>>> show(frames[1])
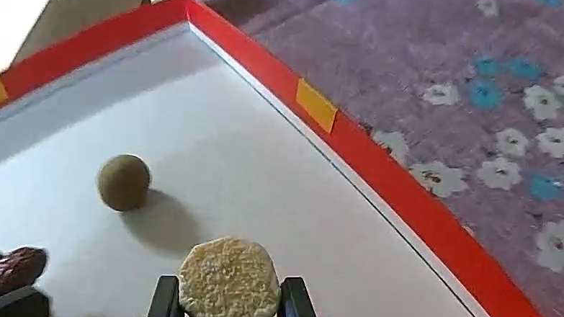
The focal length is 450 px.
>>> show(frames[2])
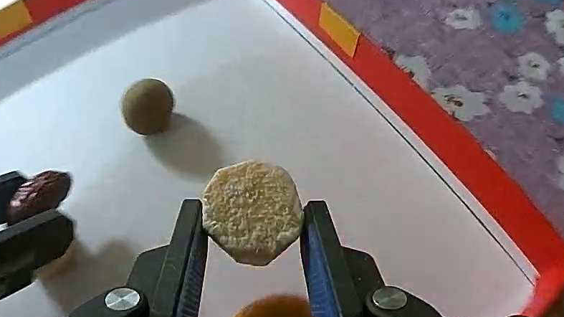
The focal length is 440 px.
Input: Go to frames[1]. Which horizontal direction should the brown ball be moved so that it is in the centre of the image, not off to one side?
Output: Right.
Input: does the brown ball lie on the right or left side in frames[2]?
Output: Left.
